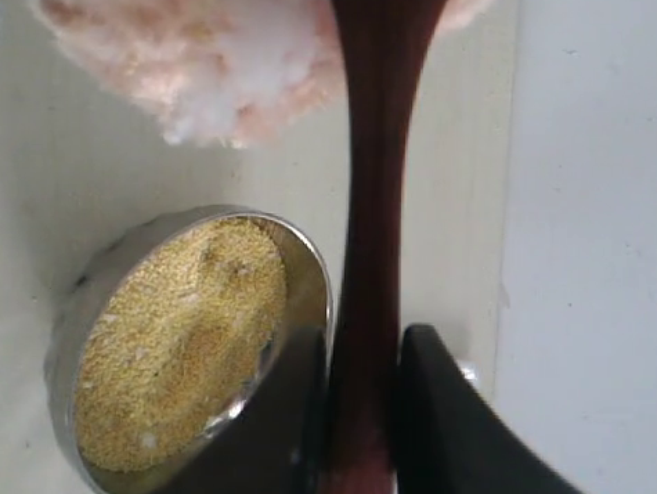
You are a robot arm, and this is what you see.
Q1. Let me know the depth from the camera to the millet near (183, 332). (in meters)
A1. 0.323

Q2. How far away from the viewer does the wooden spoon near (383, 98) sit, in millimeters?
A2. 103

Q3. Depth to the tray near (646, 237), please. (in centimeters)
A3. 50.6

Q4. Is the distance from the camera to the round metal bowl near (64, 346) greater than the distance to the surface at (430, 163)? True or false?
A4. false

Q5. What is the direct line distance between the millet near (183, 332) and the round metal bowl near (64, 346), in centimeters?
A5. 6.3

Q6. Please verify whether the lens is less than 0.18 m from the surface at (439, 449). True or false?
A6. true

